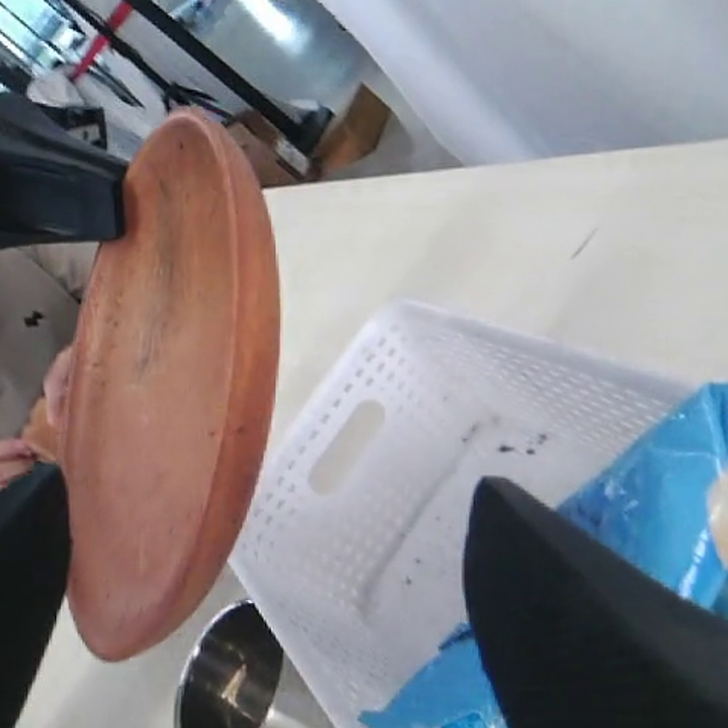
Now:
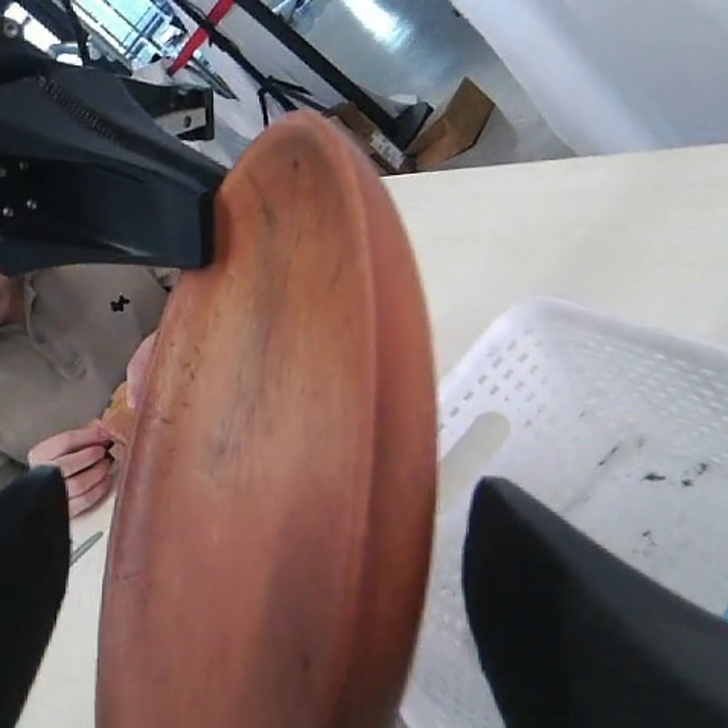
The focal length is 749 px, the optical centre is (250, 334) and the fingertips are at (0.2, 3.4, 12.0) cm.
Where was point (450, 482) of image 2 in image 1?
[338, 464]
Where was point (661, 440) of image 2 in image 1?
[511, 417]
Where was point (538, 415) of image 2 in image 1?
[408, 401]
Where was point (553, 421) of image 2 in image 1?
[421, 405]
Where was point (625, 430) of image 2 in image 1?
[480, 410]
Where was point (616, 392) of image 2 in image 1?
[470, 377]
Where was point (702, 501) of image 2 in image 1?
[542, 466]
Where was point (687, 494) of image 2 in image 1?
[531, 461]
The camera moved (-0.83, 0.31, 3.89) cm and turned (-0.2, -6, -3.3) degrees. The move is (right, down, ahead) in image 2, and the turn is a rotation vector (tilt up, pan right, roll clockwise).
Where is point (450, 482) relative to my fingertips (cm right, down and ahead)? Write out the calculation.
Match in image 1: (338, 464)
Lens distortion: small
With the camera's turn undone = (338, 464) rotated by (0.2, 6, 3.3) degrees = (411, 471)
Parallax in x = 411 − 450 = -39 px
Pixels from centre = 411 − 250 = 161 px
Depth = (focal length × move right − pixels from centre × move ahead) / parallax = (749 × (-0.83) − 161 × 3.89) / (-39) = (-621.67 − 626.29) / (-39) = -1247.96 / (-39) = 32.0 cm
Right of the camera = (x − centre x) × depth / focal length = (450 − 250) × 32.0 / 749 = 8.5 cm
Down from the camera = (y − centre y) × depth / focal length = (482 − 334) × 32.0 / 749 = 6.3 cm
Offset = (right, down, depth) − fingertips = (8.5, 6.3, 32.0) − (0.2, 3.4, 12.0) = (8.3, 2.9, 20.0) cm
If I closed now, would that point be between the fingertips? no
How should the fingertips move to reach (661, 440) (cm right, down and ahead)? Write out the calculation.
Match in image 1: (511, 417)
Lens distortion: small
With the camera's turn undone = (511, 417) rotated by (0.2, 6, 3.3) degrees = (597, 436)
Parallax in x = 597 − 661 = -64 px
Pixels from centre = 597 − 250 = 347 px
Depth = (focal length × move right − pixels from centre × move ahead) / parallax = (749 × (-0.83) − 347 × 3.89) / (-64) = (-621.67 − 1349.83) / (-64) = -1971.5 / (-64) = 30.8 cm
Right of the camera ≈ 16.7 cm
Down from the camera ≈ 4.3 cm
Offset = (right, down, depth) − fingertips = (16.7, 4.3, 30.8) − (0.2, 3.4, 12.0) = (16.5, 0.9, 18.8) cm
If I closed now, would that point be between the fingertips? no
